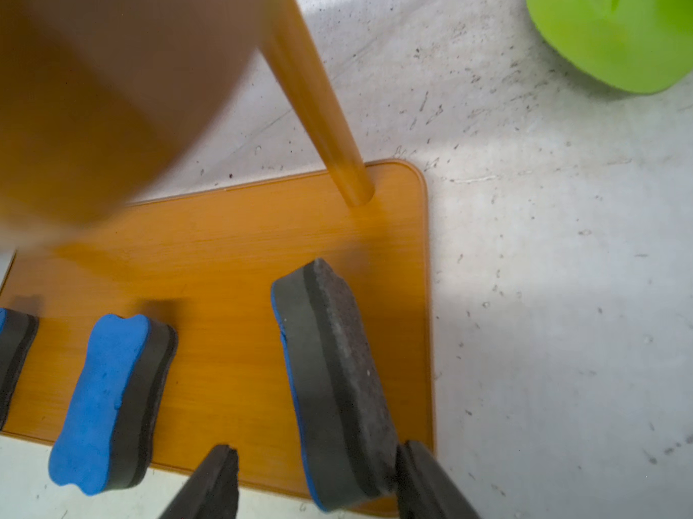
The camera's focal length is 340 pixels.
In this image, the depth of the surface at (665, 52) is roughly 148 mm.
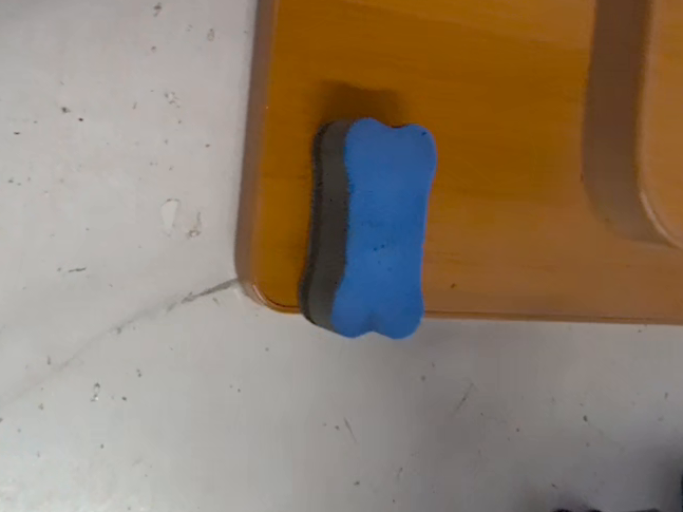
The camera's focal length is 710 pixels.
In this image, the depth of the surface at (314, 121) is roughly 260 mm.
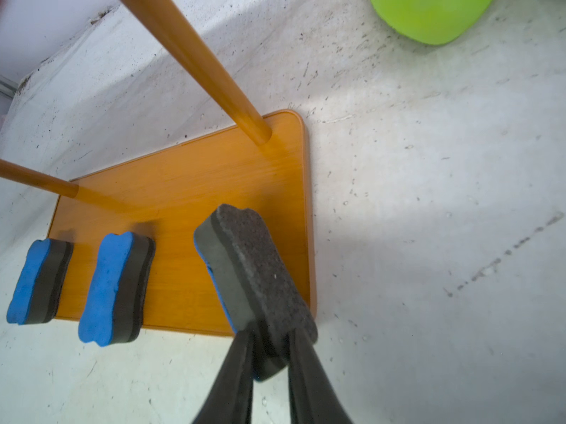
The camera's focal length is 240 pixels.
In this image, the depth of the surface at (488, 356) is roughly 105 mm.
